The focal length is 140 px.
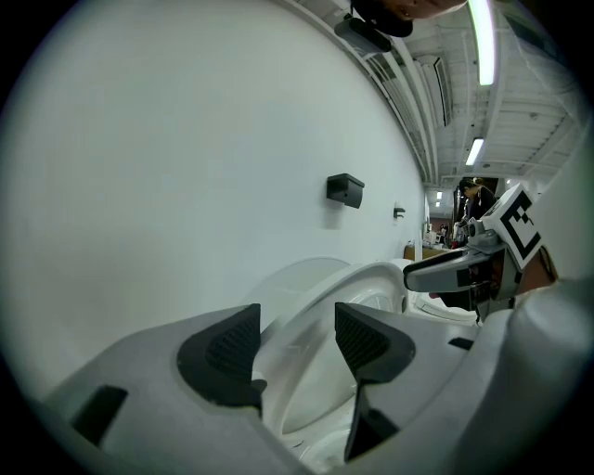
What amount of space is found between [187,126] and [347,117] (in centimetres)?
85.0

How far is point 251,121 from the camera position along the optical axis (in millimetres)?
368

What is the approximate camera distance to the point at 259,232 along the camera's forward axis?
1.445ft

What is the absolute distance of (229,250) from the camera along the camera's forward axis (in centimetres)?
38.9

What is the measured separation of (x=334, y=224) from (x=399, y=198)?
1331 millimetres

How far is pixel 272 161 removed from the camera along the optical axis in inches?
17.19

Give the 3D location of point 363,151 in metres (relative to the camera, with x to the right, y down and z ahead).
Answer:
(0.450, -0.568, 0.799)

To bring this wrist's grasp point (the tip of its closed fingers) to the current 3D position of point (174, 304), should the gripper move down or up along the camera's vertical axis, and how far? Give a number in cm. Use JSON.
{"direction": "down", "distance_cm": 13.9}

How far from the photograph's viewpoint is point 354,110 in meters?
0.713

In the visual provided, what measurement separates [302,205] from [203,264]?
1.289 feet

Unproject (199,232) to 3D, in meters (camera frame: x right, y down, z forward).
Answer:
(-0.259, -0.011, 0.332)

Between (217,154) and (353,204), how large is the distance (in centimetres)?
55.7

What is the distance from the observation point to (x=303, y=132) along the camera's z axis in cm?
49.8

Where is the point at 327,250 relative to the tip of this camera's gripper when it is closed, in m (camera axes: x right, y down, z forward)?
(0.141, 0.011, 0.546)

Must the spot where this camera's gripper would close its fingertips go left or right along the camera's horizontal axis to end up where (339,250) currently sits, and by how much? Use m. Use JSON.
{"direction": "right", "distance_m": 0.221}

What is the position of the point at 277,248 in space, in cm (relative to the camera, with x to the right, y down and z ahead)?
(-6.6, 4.1, 48.8)

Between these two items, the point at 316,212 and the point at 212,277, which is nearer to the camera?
the point at 212,277

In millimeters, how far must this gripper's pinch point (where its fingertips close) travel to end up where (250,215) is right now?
359

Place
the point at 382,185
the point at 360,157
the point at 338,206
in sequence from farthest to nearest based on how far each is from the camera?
the point at 382,185
the point at 360,157
the point at 338,206

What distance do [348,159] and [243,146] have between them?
0.578 m

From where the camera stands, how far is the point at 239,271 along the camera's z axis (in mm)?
414

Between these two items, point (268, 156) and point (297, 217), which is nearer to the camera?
point (268, 156)

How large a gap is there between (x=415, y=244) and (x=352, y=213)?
117.3cm

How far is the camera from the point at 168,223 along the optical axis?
0.919ft

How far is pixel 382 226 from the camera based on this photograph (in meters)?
1.094

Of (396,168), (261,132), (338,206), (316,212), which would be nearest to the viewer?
(261,132)

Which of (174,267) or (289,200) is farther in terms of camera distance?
(289,200)
